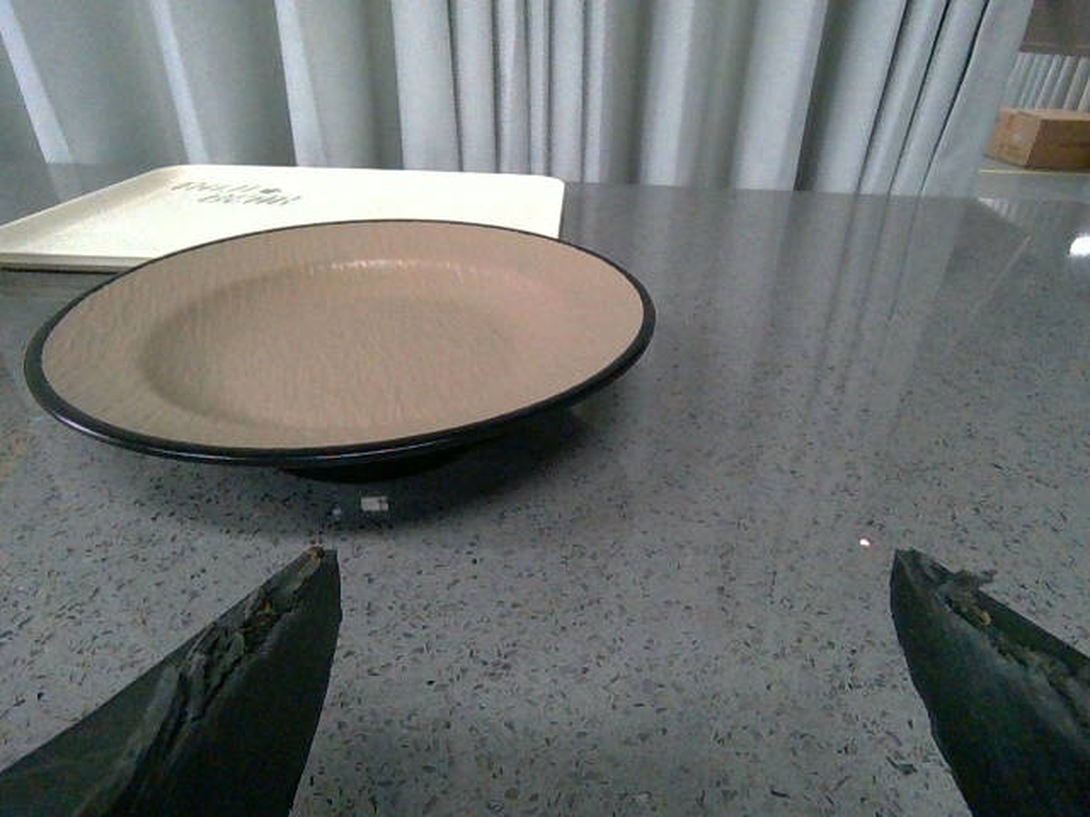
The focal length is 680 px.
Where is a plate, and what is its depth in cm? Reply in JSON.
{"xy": [349, 341], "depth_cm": 29.9}
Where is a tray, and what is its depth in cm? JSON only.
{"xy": [164, 211], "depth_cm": 56.3}
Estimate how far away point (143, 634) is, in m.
0.182
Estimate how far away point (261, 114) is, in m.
0.707
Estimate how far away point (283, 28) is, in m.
0.628
